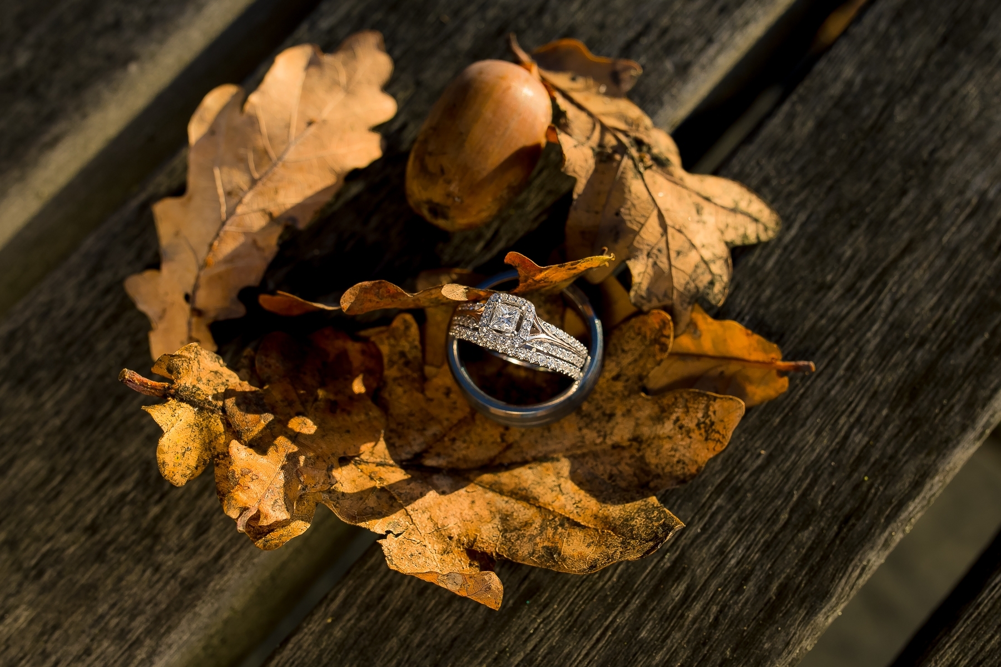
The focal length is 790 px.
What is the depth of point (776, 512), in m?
0.12
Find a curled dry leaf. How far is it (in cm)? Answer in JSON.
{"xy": [460, 459], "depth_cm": 11.5}
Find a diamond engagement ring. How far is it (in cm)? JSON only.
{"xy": [525, 349], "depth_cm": 10.4}
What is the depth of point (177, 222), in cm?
12.6
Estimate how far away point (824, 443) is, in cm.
12.5
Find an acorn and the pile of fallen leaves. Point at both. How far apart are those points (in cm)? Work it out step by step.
Acorn: at (479, 144), depth ~ 11.5 cm
Pile of fallen leaves: at (400, 377), depth ~ 11.7 cm
Difference across the image ~ 3.6 cm
Depth difference = 11.7 - 11.5 = 0.2 cm
Total distance = sqrt(difference across the image**2 + depth difference**2) = sqrt(3.6**2 + 0.2**2) = 3.6 cm
